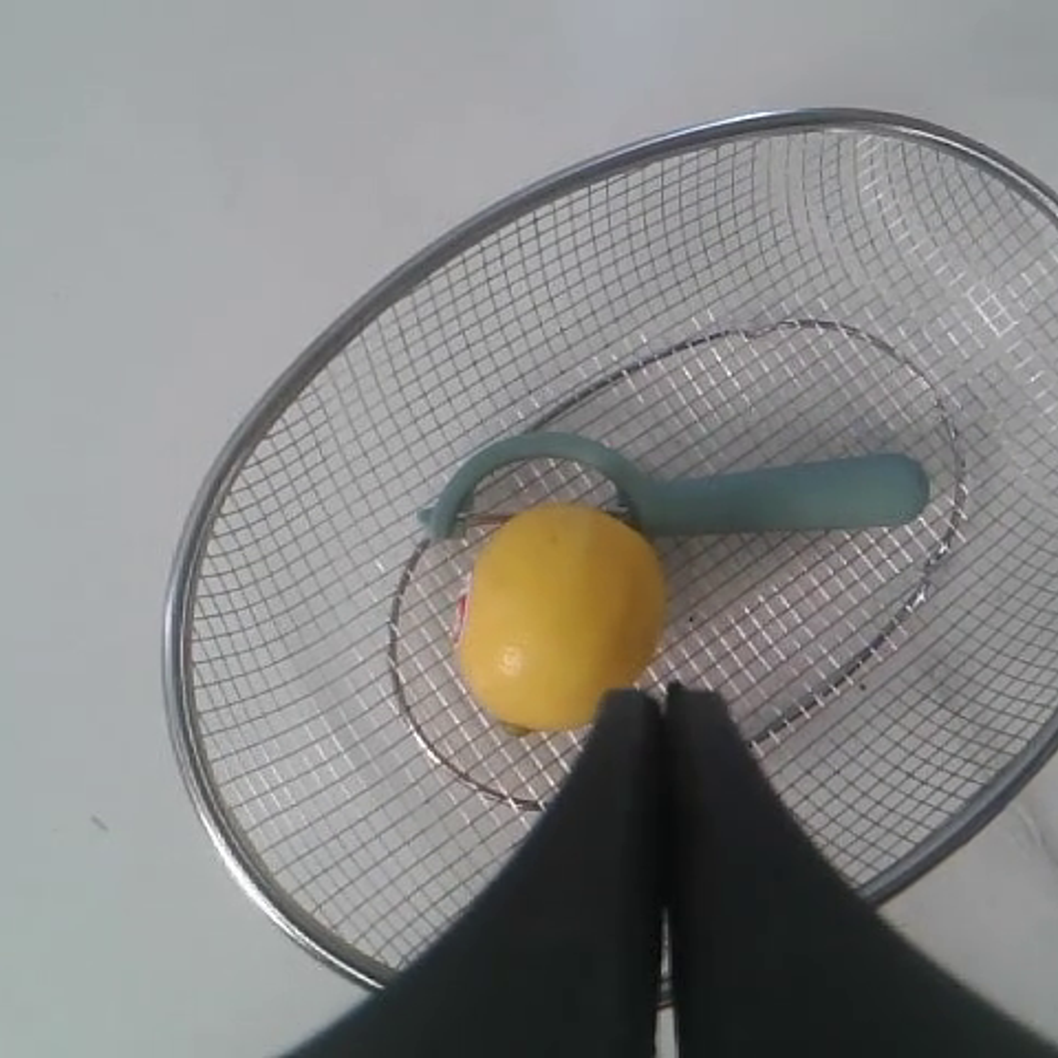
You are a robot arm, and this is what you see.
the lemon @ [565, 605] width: 2.2 inches
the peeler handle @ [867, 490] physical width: 0.8 inches
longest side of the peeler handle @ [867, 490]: 3.9 inches
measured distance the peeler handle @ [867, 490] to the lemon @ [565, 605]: 4.5 inches
